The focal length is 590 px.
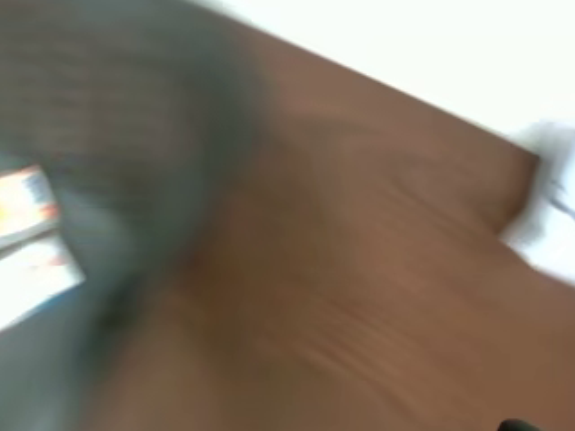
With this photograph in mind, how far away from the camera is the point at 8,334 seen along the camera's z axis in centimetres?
44.6

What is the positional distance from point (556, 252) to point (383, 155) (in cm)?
19.9

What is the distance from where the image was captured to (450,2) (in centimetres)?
60.4

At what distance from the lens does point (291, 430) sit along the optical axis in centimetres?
51.6

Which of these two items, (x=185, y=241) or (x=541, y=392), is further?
(x=541, y=392)

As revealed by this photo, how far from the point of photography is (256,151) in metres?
0.628

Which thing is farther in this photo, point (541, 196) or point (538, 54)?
point (541, 196)

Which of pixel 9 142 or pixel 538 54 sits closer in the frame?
pixel 9 142

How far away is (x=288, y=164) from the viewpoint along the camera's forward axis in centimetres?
63.3

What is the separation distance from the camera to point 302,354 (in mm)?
549

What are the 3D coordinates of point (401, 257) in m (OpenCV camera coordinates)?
(0.114, 0.044, 0.623)

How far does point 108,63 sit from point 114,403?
36.0 cm

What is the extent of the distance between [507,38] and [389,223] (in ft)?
0.700

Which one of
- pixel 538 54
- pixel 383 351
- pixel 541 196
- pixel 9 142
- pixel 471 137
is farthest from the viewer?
pixel 471 137

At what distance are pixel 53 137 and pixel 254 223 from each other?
22.1cm

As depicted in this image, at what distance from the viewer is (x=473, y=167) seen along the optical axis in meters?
0.701

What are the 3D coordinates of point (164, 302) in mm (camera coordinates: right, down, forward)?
(-115, 81, 530)

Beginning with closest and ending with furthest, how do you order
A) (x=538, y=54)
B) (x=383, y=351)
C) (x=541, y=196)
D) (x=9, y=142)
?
(x=9, y=142)
(x=383, y=351)
(x=538, y=54)
(x=541, y=196)

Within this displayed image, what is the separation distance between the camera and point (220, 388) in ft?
1.681

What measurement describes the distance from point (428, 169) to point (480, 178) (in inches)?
2.45

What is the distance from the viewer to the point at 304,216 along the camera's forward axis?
61.1 centimetres

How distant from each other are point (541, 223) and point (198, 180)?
0.351m

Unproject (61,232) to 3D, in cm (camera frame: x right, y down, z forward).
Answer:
(-20.0, 1.5, 49.5)
